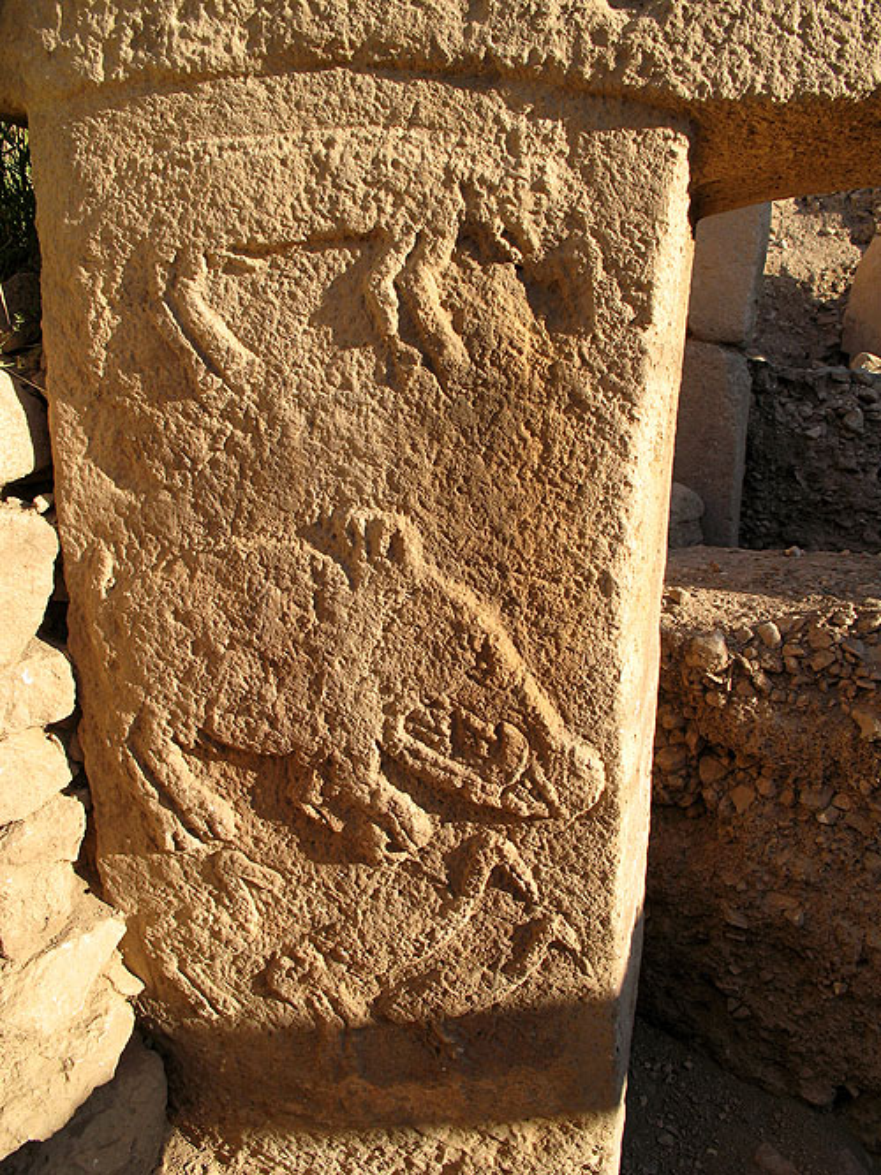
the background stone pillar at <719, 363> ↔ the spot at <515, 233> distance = 8.9 ft
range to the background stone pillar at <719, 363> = 16.0 ft
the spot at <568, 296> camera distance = 7.7 ft
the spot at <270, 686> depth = 8.2 ft
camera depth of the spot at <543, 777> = 8.1 ft
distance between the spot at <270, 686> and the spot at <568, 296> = 3.0 ft
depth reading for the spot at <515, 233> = 7.6 ft
